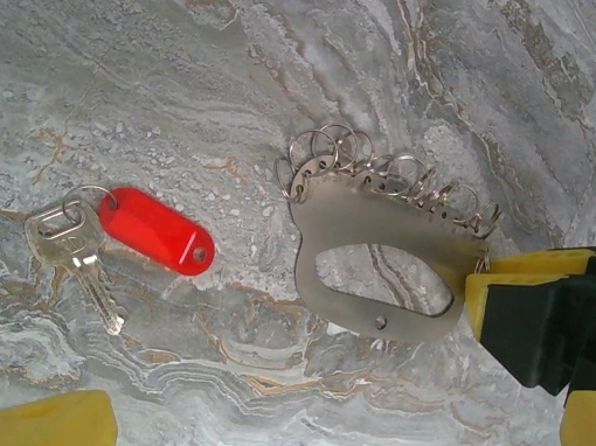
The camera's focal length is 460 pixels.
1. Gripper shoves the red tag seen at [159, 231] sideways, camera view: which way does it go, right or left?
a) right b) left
b
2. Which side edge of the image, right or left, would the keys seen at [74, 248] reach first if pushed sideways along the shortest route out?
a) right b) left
b
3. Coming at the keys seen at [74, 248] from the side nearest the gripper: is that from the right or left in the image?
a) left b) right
b
